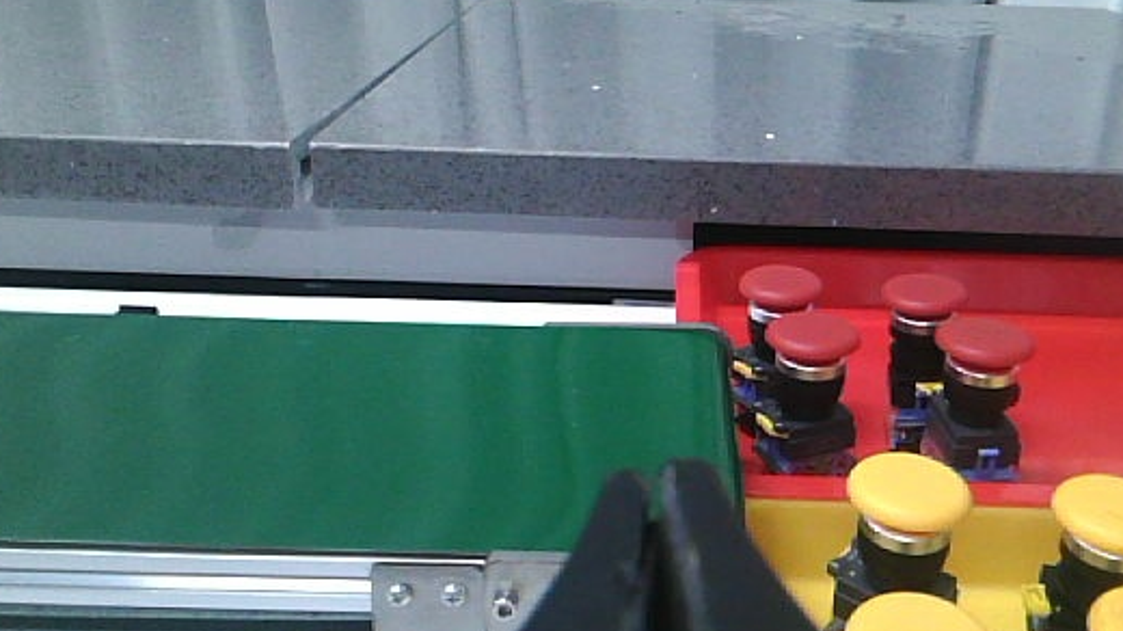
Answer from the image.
Would a 6 centimetres slot accommodate the yellow button at (914, 493) widthwise? -> Yes.
Find the distance between the round red mushroom-head button at (810, 338) and the yellow button at (914, 493). -> Somewhere around 10.7 centimetres.
What distance separates the yellow button at (914, 493) from the camera? -> Depth: 32.9 centimetres.
What's the distance from my viewpoint to the round red mushroom-head button at (810, 338)? -> It's 42.7 centimetres away.
